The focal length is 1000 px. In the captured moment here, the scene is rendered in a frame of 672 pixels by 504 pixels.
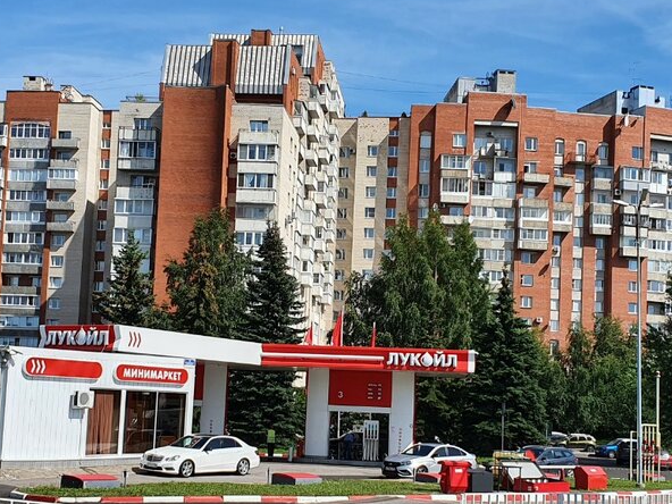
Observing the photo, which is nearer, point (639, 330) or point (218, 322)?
point (639, 330)

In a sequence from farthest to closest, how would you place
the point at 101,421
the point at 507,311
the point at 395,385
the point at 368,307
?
the point at 368,307, the point at 507,311, the point at 395,385, the point at 101,421

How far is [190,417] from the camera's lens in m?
39.8

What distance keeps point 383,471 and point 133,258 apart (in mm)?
35085

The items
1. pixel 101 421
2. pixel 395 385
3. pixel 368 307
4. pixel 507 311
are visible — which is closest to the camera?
pixel 101 421

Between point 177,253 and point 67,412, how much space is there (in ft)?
152

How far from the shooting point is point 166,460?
32344 millimetres

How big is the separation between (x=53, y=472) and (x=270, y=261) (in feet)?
93.0

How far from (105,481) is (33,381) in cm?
557

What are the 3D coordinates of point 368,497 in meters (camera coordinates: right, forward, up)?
(0.84, 25.81, -6.40)

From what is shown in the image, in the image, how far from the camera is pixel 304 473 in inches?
1294

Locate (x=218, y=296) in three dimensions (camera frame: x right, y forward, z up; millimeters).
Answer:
(-7500, 64153, -2881)

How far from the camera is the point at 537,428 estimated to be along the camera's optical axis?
55.3 metres

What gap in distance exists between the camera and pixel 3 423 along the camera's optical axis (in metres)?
31.3

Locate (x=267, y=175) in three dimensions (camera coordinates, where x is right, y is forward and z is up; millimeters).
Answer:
(-5325, 78542, 5905)

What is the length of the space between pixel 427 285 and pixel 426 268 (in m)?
1.42

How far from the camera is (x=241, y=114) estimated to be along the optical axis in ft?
265

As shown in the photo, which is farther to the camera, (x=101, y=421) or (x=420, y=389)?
(x=420, y=389)

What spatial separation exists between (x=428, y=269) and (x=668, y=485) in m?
31.4

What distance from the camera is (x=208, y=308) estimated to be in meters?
63.2

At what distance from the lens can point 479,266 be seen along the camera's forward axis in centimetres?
7055

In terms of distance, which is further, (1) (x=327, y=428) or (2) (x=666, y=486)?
(1) (x=327, y=428)

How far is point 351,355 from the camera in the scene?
40.9 m
